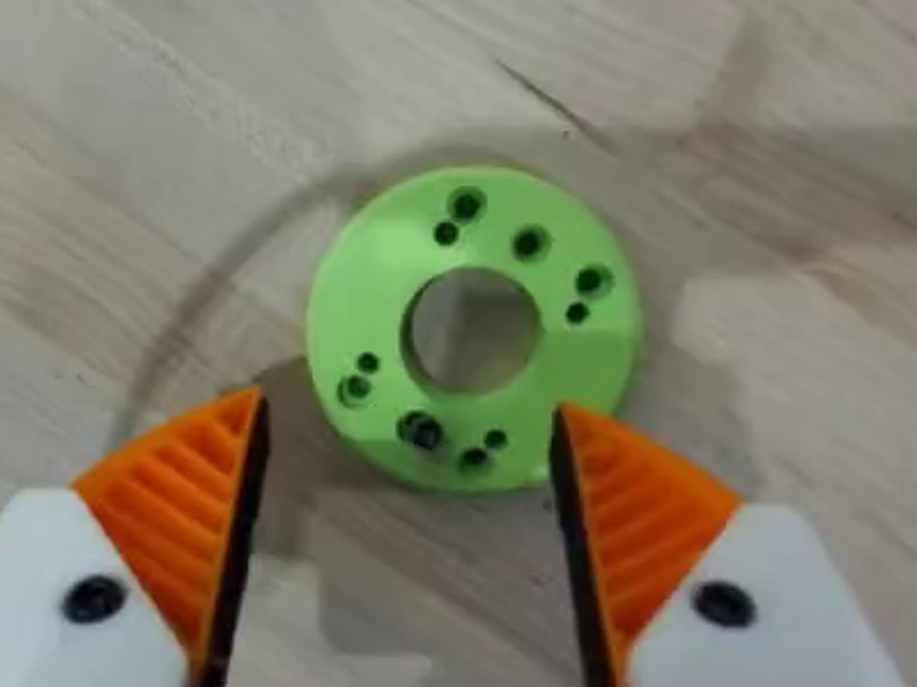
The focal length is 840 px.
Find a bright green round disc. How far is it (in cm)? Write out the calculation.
Position in the image: (465, 217)
Edge pixels: (353, 444), (587, 210)
Size in pixels = √((587 - 353)² + (444 - 210)²) = 331 px
Actual size ≈ 8.6 cm
Distance from the camera = focal length · actual size / size in pixels = 840 · 8.6 / 331 = 21.8 cm
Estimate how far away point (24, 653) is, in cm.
12.6
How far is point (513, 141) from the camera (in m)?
0.229
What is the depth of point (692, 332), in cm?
23.5
